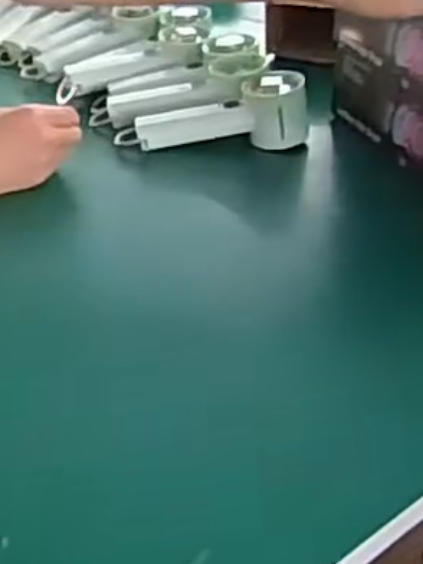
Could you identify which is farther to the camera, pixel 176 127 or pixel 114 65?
pixel 114 65

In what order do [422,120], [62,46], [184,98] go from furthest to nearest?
[62,46]
[184,98]
[422,120]

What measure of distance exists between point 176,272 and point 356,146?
0.768ft

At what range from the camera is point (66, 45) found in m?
1.091

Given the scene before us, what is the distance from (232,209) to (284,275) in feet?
0.296

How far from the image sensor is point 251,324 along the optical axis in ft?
3.185

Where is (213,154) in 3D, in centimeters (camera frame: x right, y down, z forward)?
(0.3, -13.4, 93.9)

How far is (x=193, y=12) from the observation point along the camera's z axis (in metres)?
1.088

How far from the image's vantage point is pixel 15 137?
0.821m

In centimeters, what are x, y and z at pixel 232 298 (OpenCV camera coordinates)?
(2.3, 1.8, 97.0)

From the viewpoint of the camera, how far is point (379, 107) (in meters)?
0.895

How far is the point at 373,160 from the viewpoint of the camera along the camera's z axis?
90.6 centimetres

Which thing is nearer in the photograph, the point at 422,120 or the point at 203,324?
the point at 422,120

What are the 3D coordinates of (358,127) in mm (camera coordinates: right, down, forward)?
(154, -162, 927)

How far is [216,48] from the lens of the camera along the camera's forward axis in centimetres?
99.0

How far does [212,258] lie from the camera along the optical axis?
0.964m

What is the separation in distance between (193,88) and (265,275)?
212mm

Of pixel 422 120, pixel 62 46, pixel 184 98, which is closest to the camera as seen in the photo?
pixel 422 120

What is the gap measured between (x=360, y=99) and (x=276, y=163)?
0.108 metres

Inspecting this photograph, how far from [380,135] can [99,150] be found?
298 mm

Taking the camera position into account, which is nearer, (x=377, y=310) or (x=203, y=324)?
(x=377, y=310)

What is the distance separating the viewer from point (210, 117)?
90.7cm

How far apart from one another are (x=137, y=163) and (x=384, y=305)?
0.294 m
